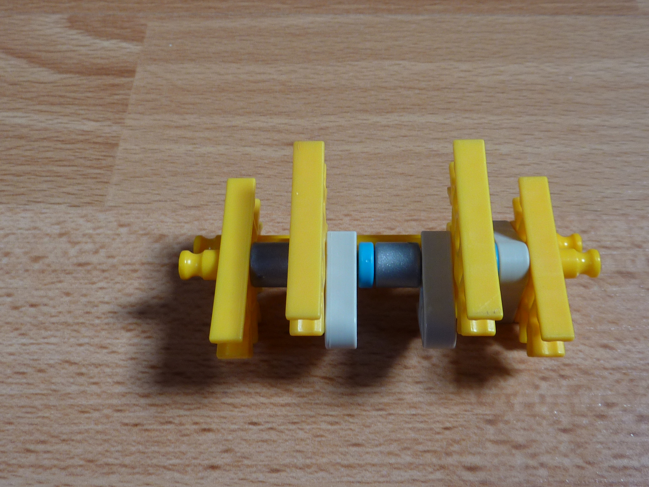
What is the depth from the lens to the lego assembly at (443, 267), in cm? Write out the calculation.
Edges: (178, 256), (600, 256)
True size across the view ≈ 8.6 cm
Apparent size = 600 - 178 = 422 px
Focal length ≈ 740 px
Depth = focal length × true size / apparent size = 740 × 8.6 / 422 = 15.1 cm
